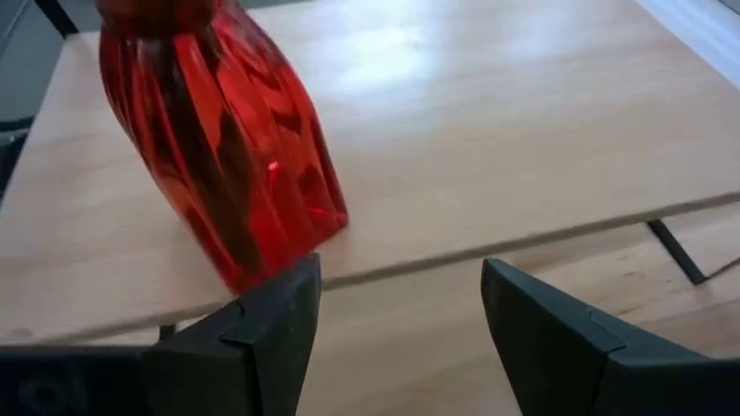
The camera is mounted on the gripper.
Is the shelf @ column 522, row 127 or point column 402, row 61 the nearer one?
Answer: shelf @ column 522, row 127
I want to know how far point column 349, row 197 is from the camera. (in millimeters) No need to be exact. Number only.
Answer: 158
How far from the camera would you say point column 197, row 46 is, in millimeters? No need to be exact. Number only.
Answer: 100
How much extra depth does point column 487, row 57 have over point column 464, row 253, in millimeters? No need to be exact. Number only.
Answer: 67
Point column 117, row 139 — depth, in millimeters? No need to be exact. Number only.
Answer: 179
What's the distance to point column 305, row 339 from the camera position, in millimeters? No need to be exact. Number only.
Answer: 89
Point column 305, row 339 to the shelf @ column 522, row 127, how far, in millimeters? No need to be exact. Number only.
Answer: 144
